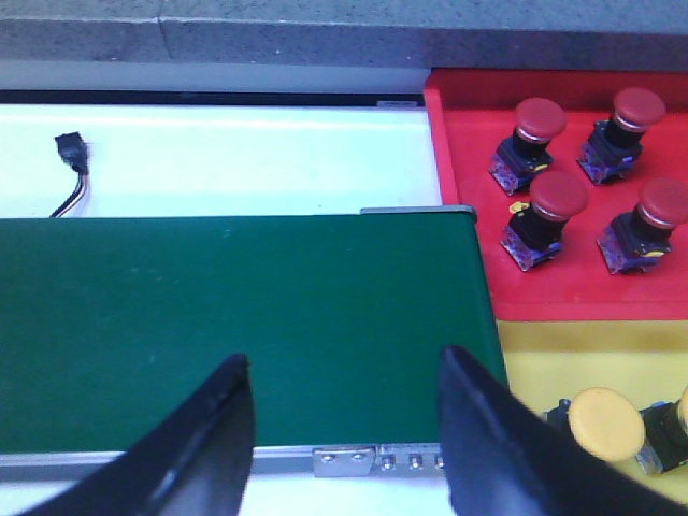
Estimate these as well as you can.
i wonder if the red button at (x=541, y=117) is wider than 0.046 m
No.

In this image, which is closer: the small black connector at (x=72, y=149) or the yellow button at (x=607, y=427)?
yellow button

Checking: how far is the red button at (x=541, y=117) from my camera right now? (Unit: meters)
0.39

